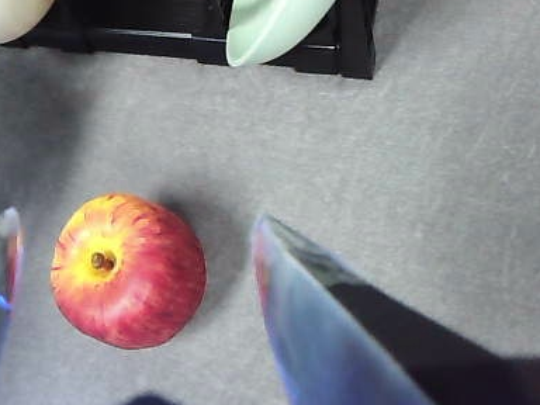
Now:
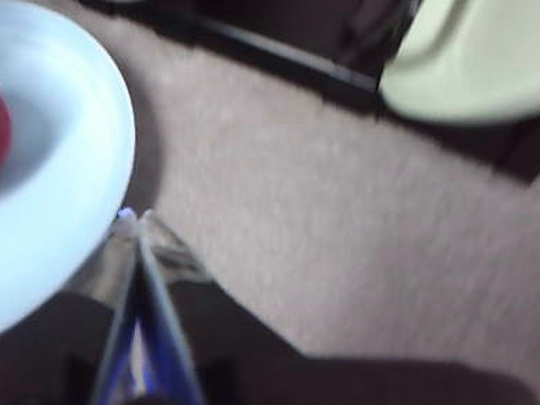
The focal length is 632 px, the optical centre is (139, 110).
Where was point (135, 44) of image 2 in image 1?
[50, 64]
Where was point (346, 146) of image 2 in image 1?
[225, 95]
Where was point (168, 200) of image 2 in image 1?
[99, 185]
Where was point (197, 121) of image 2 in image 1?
[109, 113]
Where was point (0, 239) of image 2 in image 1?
out of view
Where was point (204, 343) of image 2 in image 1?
on the gripper
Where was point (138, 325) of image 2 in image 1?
on the gripper
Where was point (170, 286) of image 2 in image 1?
on the gripper
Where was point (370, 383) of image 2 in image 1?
on the gripper
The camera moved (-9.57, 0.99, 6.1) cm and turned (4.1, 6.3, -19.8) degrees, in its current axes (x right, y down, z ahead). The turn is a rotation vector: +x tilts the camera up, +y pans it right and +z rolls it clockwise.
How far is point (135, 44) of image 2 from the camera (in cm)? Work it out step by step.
Same point in image 1: (50, 64)
Lens distortion: small
Corrected for the turn = (50, 64) rotated by (-4.1, -6.3, 19.8) degrees = (-7, 68)
Shift in x = -7 − 135 = -142 px
Pixels from centre = -7 − 139 = -146 px
Depth = (focal length × move right − pixels from centre × move ahead) ÷ shift = (632 × (-9.57) − (-146) × 6.1) ÷ (-142) = (-6048.24 − (-890.6)) ÷ (-142) = -5157.64 ÷ (-142) = 36.3 cm
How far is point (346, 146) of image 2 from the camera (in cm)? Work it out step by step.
Same point in image 1: (225, 95)
Lens distortion: small
Corrected for the turn = (225, 95) rotated by (-4.1, -6.3, 19.8) degrees = (149, 157)
Shift in x = 149 − 346 = -197 px
Pixels from centre = 149 − 139 = 10 px
Depth = (focal length × move right − pixels from centre × move ahead) ÷ shift = (632 × (-9.57) − 10 × 6.1) ÷ (-197) = (-6048.24 − 61) ÷ (-197) = -6109.24 ÷ (-197) = 31.0 cm
